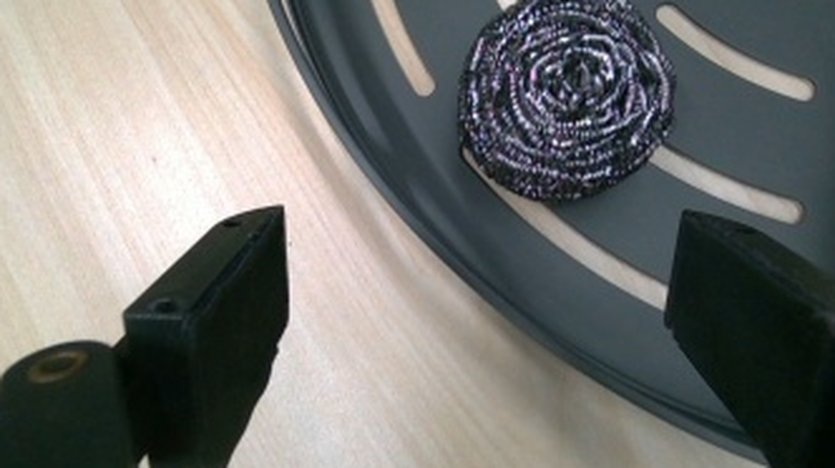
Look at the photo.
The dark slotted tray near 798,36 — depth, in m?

about 0.18 m

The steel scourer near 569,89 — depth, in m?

about 0.14 m

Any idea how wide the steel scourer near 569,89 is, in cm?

about 6 cm

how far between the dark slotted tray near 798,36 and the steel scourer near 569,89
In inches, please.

about 4 in

